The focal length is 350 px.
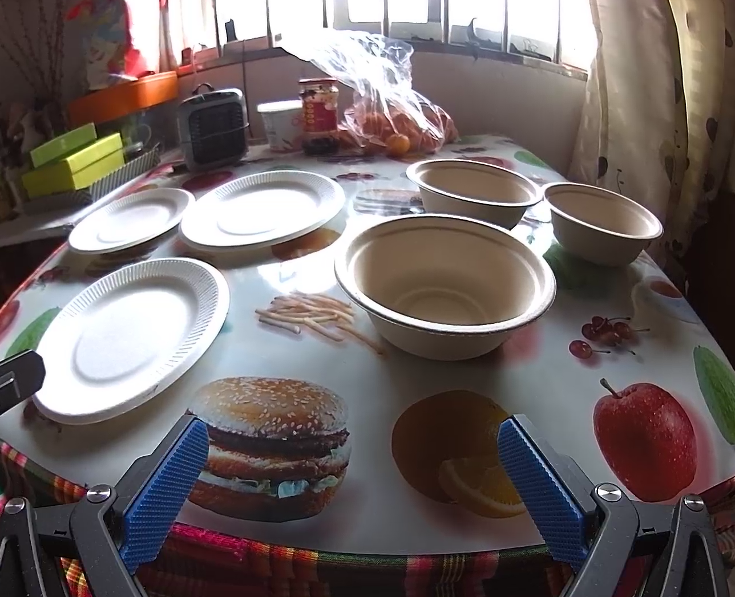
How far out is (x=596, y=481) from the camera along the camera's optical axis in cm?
13.1

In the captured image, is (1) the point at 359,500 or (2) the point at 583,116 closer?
(1) the point at 359,500

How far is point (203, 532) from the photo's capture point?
0.387ft

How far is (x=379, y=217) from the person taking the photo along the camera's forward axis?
0.35 metres

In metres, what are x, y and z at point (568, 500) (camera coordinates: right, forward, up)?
(0.048, 0.062, -0.046)

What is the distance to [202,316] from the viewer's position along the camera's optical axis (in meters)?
0.22

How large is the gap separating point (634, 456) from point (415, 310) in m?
0.17

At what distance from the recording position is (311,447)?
6.14 inches

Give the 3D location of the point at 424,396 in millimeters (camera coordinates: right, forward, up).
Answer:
(31, 181, -52)

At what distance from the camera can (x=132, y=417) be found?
0.16 meters

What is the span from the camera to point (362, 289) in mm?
218

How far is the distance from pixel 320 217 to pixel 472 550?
0.29 m

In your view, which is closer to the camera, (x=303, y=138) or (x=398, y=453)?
(x=398, y=453)

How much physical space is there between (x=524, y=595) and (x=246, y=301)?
0.25m

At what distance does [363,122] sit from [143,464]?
601 mm

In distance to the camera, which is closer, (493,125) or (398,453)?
(398,453)

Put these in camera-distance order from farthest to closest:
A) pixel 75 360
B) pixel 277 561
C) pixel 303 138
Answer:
pixel 303 138 → pixel 75 360 → pixel 277 561

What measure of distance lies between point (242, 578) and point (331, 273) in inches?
8.54

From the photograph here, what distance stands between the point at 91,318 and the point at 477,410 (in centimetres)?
30.2

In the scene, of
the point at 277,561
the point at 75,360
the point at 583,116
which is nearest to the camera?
the point at 277,561

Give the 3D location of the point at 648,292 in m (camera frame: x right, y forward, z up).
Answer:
(0.259, 0.247, 0.009)

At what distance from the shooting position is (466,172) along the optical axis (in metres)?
0.36

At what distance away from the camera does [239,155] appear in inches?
21.68
